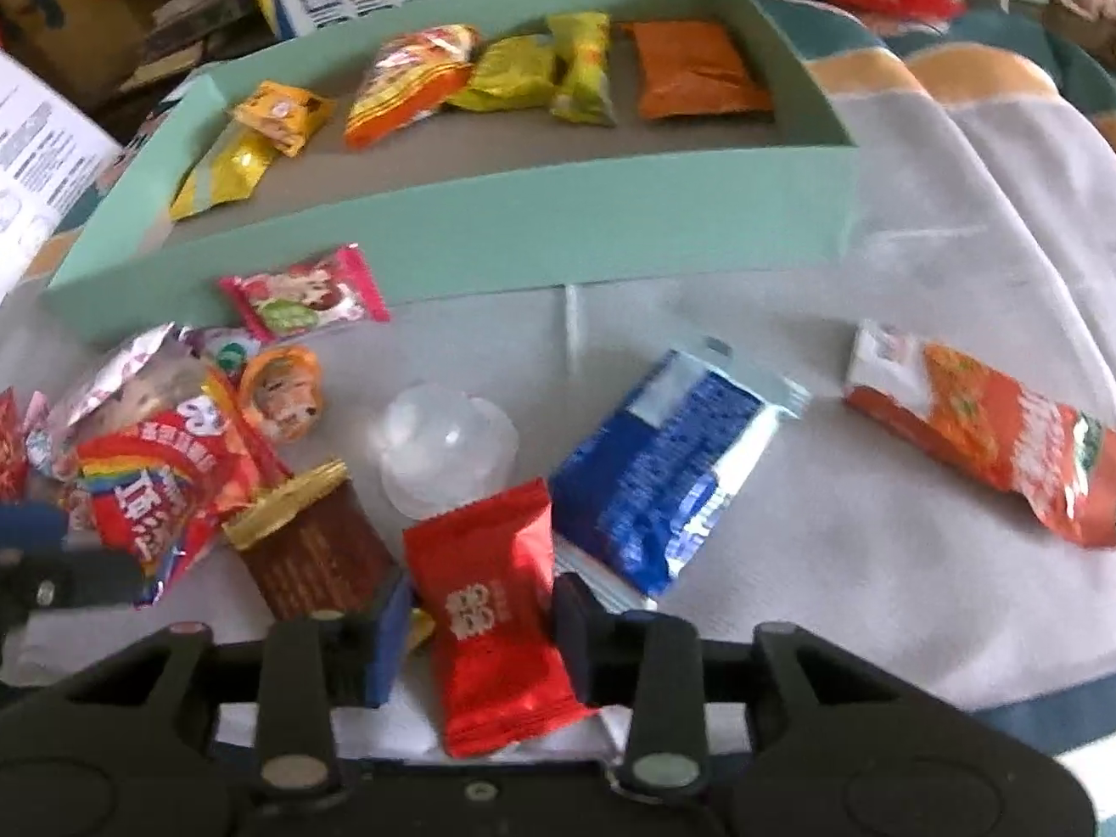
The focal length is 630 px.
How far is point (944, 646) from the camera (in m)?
0.140
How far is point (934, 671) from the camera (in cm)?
13.7
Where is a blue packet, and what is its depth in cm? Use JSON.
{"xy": [666, 469], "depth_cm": 18.5}
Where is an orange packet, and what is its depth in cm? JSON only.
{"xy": [989, 443], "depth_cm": 15.7}
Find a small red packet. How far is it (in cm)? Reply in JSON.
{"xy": [496, 604], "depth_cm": 14.2}
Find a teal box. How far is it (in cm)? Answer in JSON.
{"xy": [537, 231], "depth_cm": 23.0}
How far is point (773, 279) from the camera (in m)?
0.227
